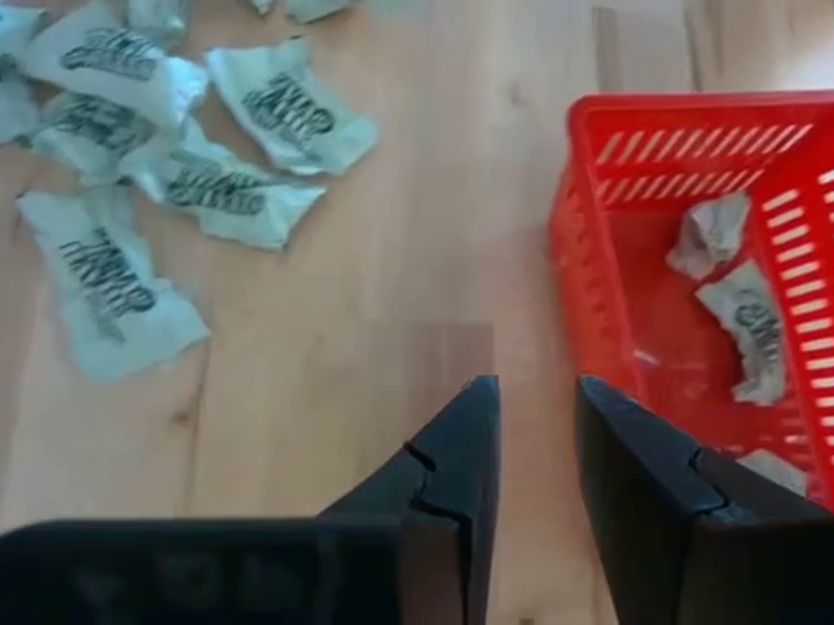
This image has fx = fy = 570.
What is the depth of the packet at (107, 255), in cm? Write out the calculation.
Actual size ≈ 5.3 cm
Edges: (85, 195), (150, 365)
Apparent size = sqrt((150 - 85)^2 + (365 - 195)^2) = 182 px
Depth = focal length * actual size / apparent size = 570 * 5.3 / 182 = 16.6 cm
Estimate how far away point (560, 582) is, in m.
0.177
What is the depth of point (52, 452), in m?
0.151
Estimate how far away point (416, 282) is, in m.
0.187
